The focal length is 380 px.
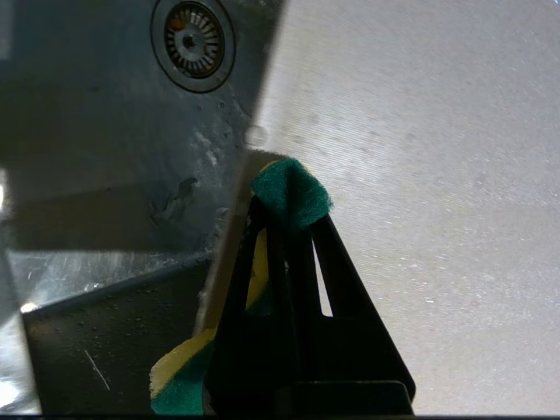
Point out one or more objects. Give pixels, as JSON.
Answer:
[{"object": "sponge", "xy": [291, 195]}, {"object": "board", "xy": [432, 174]}]

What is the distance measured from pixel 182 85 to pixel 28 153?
181mm

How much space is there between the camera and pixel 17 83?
1.026ft

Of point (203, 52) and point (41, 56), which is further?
point (203, 52)

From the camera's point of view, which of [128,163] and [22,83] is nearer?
[22,83]

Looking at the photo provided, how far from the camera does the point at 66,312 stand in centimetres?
36.4

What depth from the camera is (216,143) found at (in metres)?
0.47

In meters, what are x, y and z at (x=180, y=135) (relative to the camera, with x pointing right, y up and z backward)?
(-0.117, 0.086, -0.437)

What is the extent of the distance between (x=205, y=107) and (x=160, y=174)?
3.95 inches

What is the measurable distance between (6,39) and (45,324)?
0.26 metres

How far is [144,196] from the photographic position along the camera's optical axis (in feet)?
1.36

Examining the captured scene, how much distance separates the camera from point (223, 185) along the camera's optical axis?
19.17 inches

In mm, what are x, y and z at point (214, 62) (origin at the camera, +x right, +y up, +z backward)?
(-81, 179, -459)

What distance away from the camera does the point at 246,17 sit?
19.06 inches

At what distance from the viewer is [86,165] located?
0.36 metres

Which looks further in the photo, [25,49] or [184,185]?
[184,185]

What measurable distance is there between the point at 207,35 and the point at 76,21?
0.15 m

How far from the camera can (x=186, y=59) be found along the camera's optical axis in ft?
1.42
